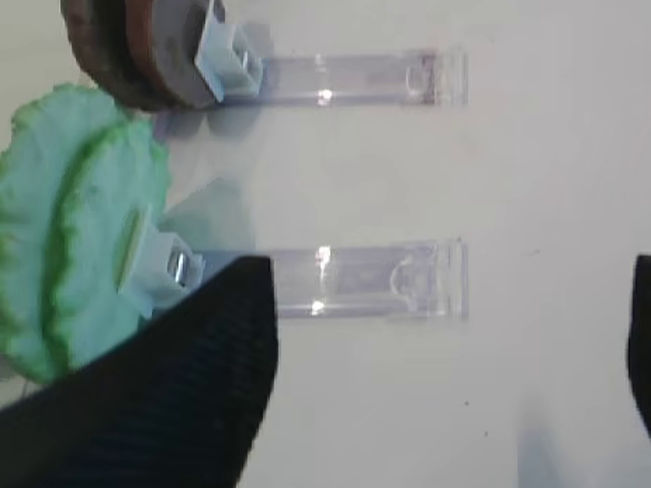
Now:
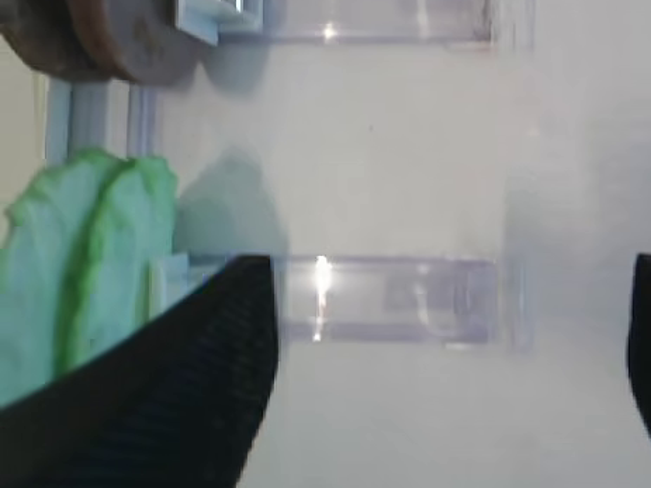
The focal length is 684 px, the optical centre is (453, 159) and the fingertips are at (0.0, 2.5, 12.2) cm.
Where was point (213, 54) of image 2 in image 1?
[215, 111]
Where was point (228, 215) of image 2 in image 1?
[208, 225]
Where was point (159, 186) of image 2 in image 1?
[159, 159]
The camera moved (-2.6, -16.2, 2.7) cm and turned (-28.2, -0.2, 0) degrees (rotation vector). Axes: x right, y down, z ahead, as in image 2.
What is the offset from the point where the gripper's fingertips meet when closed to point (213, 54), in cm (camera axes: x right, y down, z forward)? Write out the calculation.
Same point in image 1: (215, 111)
Lens distortion: small
Without the rotation = (215, 111) rotated by (28.2, 0.2, 0) degrees = (175, -272)
Shift in y = -272 − 54 = -326 px
Pixels from centre = -272 − 159 = -431 px
Depth = (focal length × move down − pixels from centre × move ahead) ÷ shift = (684 × (-16.2) − (-431) × 2.7) ÷ (-326) = (-11080.8 − (-1163.7)) ÷ (-326) = -9917.1 ÷ (-326) = 30.4 cm
Right of the camera = (x − centre x) × depth ÷ focal length = (213 − 453) × 30.4 ÷ 684 = -10.7 cm
Down from the camera = (y − centre y) × depth ÷ focal length = (54 − 159) × 30.4 ÷ 684 = -4.7 cm
From the fingertips = (right, down, depth) − fingertips = (-10.7, -4.7, 30.4) − (0.0, 2.5, 12.2) = (-10.7, -7.2, 18.2) cm
Between the fingers? no
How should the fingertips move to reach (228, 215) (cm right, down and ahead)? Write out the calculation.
Same point in image 1: (208, 225)
Lens distortion: small
Without the rotation = (208, 225) rotated by (28.2, 0.2, 0) degrees = (192, -127)
Shift in y = -127 − 215 = -342 px
Pixels from centre = -127 − 159 = -286 px
Depth = (focal length × move down − pixels from centre × move ahead) ÷ shift = (684 × (-16.2) − (-286) × 2.7) ÷ (-342) = (-11080.8 − (-772.2)) ÷ (-342) = -10308.6 ÷ (-342) = 30.1 cm
Right of the camera = (x − centre x) × depth ÷ focal length = (228 − 453) × 30.1 ÷ 684 = -9.9 cm
Down from the camera = (y − centre y) × depth ÷ focal length = (215 − 159) × 30.1 ÷ 684 = 2.5 cm
From the fingertips = (right, down, depth) − fingertips = (-9.9, 2.5, 30.1) − (0.0, 2.5, 12.2) = (-9.9, 0.0, 17.9) cm
Between the fingers? no
